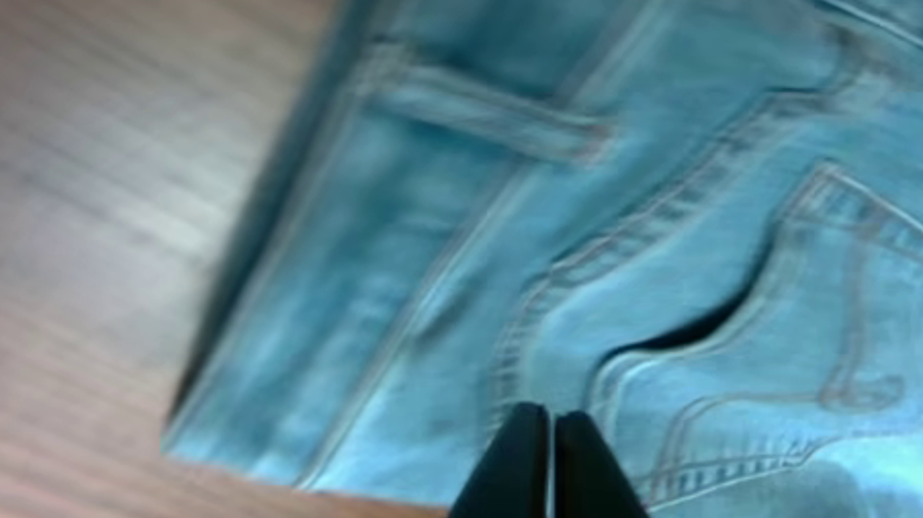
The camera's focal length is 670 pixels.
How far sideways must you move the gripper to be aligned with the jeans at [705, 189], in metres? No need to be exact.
Best guess: 0.05 m to the right.
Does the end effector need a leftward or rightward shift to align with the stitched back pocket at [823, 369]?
Right, no doubt.
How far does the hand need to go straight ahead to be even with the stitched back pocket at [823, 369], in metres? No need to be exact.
Something like 0.14 m.
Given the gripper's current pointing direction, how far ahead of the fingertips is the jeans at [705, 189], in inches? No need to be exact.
The jeans at [705, 189]: 5 in.
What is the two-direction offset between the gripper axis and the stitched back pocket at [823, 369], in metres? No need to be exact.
You'd move 0.11 m to the right and 0.10 m down.
